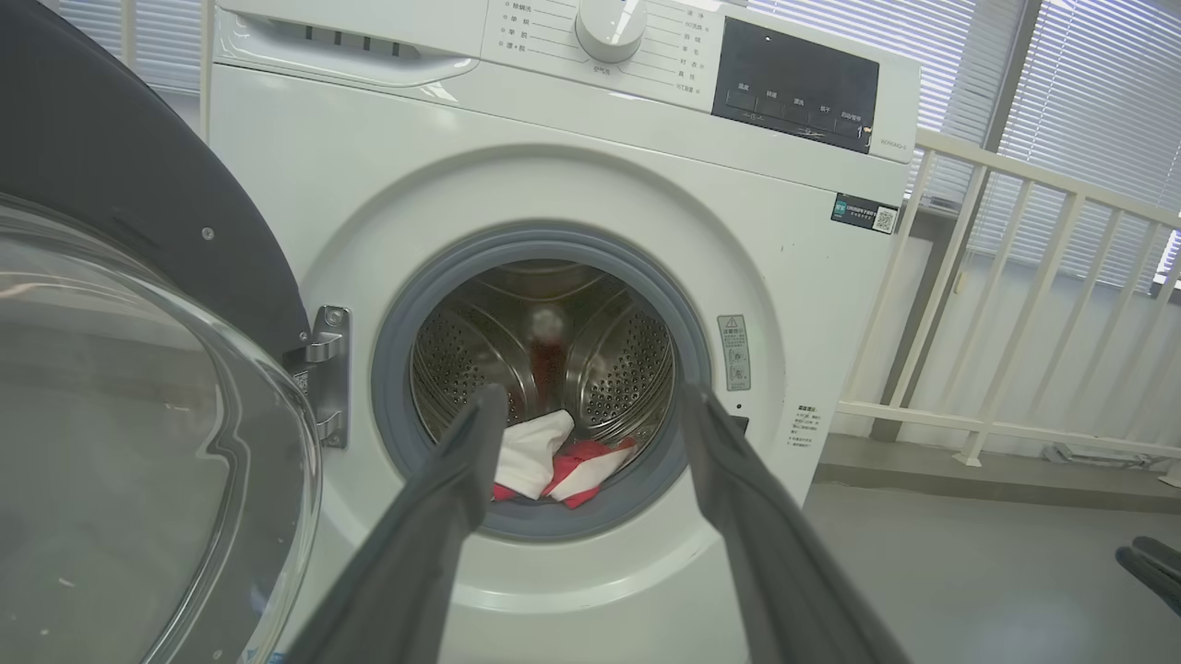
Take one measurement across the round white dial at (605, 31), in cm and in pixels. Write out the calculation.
Real size ≈ 5.4 cm
Edge pixels: (575, 31), (644, 31)
Size in the image = 644 - 575 = 69 px
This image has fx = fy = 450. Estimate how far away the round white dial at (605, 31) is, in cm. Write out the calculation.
Distance = focal length × real size / size in the image = 450 × 5.4 / 69 = 35.2 cm
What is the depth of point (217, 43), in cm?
32.5
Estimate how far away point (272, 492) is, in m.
0.283
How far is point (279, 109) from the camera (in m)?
0.342
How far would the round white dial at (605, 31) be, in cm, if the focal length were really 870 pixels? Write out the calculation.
Distance = focal length × real size / size in the image = 870 × 5.4 / 69 = 68.1 cm
